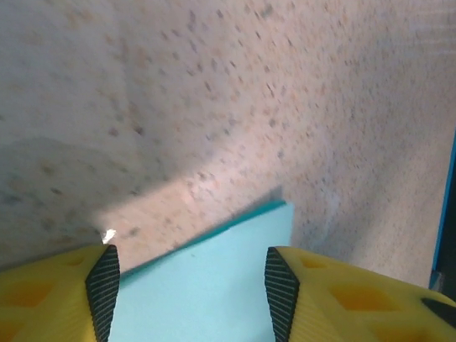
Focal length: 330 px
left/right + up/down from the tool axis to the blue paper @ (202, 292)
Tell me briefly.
Slide 0.4 cm right and 3.9 cm down.
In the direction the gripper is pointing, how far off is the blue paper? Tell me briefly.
2.0 cm in the pointing direction.
